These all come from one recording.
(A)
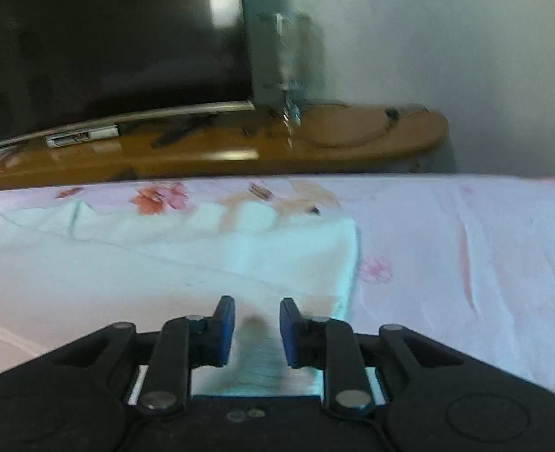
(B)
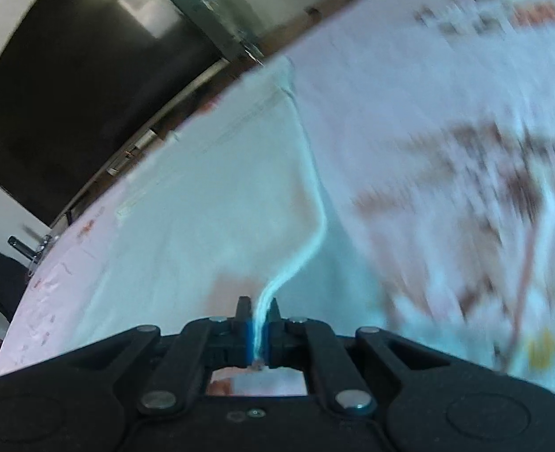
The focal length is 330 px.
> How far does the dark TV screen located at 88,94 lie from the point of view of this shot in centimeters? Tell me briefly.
Approximately 97.9 cm.
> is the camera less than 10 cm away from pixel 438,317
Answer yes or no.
no
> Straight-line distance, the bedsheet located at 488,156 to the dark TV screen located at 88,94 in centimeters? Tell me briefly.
About 120.5 cm apart.
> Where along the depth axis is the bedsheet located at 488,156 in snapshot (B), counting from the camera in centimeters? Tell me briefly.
Around 19.9 cm.
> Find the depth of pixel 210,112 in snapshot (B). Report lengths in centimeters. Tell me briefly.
The camera is 60.3 cm from pixel 210,112 in snapshot (B).
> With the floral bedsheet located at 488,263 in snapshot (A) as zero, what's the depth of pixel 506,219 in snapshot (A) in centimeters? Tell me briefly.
Around 4.5 cm, I think.
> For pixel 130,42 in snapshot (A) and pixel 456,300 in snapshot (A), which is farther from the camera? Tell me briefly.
I'd go with pixel 130,42 in snapshot (A).
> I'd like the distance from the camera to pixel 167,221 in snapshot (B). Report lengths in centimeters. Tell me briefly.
Looks like 42.7 cm.
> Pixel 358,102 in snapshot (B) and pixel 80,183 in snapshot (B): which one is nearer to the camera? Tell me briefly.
Pixel 358,102 in snapshot (B), I think.
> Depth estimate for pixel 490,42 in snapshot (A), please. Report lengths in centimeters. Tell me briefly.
Estimated at 72.7 cm.
